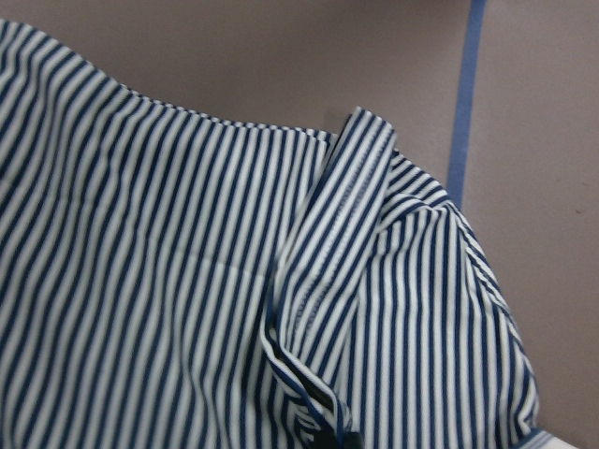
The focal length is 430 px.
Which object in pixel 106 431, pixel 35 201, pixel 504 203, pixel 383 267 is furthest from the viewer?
pixel 504 203

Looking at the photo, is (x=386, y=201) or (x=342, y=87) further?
(x=342, y=87)

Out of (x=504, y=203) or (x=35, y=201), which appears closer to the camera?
(x=35, y=201)

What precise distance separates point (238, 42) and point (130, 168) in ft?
0.348

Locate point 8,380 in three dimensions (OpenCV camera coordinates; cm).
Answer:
(-10.8, 5.8, 15.9)

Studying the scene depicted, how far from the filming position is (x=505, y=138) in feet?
0.839

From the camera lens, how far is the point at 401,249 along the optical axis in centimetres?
21.1

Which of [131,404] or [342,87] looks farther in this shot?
[342,87]

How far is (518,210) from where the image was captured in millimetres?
237

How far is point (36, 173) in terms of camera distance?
0.183 meters

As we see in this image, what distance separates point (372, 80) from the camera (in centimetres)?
25.6

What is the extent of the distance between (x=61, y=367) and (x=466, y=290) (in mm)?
176

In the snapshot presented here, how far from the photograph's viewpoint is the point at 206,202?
197 mm

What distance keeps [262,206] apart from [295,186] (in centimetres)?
2.0

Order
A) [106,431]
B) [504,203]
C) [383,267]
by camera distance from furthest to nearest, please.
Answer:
1. [504,203]
2. [383,267]
3. [106,431]

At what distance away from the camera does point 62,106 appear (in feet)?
0.635

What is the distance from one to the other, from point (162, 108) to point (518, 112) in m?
0.209

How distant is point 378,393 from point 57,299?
0.136m

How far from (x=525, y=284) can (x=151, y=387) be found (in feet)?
0.601

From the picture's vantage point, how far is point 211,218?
19.5cm

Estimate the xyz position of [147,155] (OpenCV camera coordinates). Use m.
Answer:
(-0.070, -0.031, 0.197)

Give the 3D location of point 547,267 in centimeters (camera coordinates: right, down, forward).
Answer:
(12.9, 2.3, 22.6)

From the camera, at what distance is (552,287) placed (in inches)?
8.74
